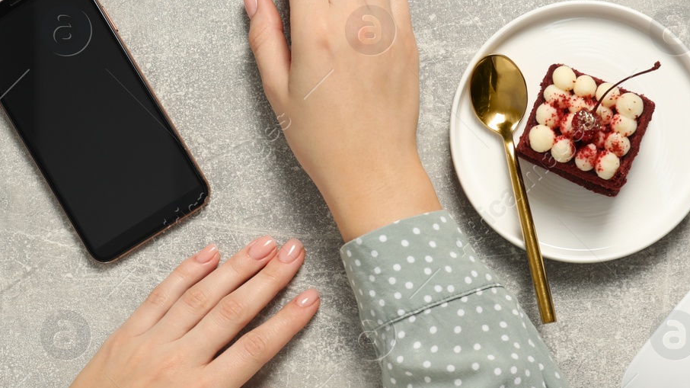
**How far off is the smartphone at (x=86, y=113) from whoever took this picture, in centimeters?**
53 cm

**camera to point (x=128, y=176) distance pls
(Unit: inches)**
21 in

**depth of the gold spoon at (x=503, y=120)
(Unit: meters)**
0.51 m

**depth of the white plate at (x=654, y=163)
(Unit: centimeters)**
51 cm

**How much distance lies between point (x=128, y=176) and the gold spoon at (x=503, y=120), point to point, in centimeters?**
20 cm

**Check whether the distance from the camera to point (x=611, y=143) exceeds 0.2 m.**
yes

